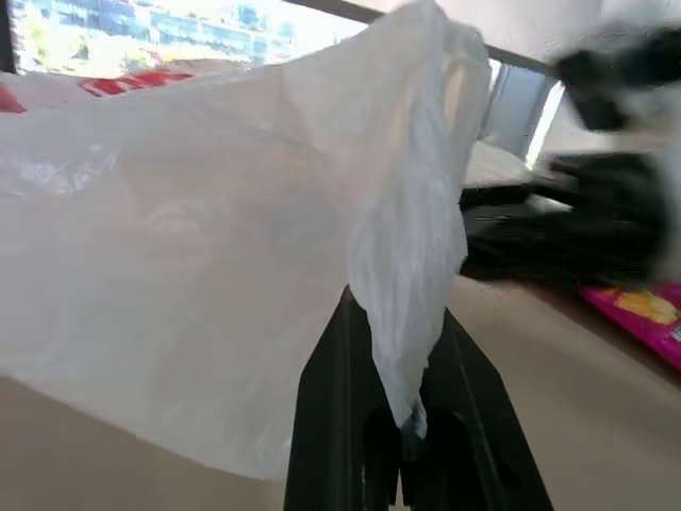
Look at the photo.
estimated depth of pixel (352, 396)	5.8 cm
viewer distance to pixel (484, 382)	6.2 cm
estimated depth of pixel (377, 347)	6.5 cm
pixel (358, 353) camera distance	6.3 cm
pixel (326, 352) z distance from camera	6.5 cm
depth of pixel (394, 391)	6.1 cm
measured depth of pixel (420, 327)	6.4 cm
pixel (326, 352) → pixel (358, 353) length	0.5 cm
